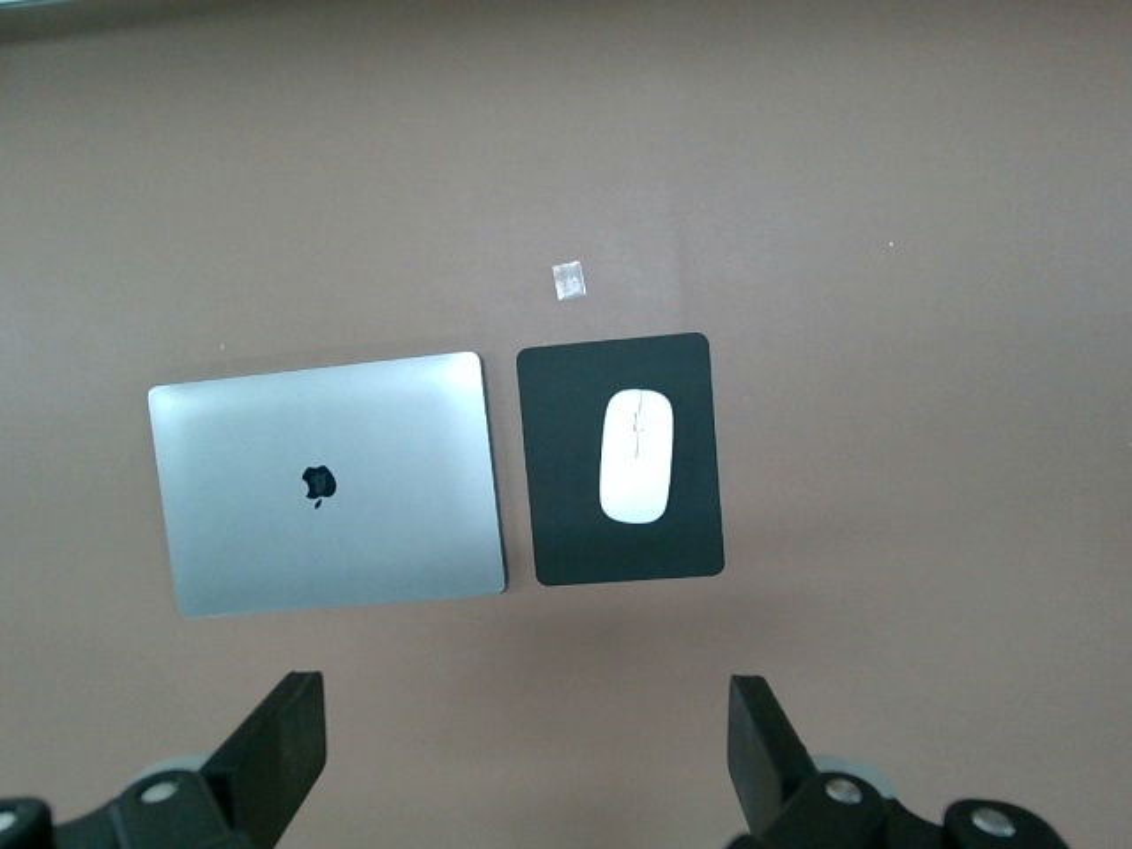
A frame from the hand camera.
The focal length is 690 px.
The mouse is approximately 2.3in in width.
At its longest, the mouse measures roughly 4.5in.
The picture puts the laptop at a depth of 23.6in.
